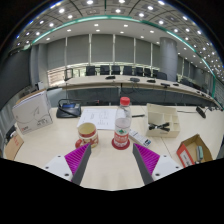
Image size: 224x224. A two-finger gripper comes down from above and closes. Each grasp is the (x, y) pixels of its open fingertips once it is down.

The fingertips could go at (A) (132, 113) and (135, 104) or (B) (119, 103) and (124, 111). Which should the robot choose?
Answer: B

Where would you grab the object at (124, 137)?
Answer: [[115, 109], [133, 105]]

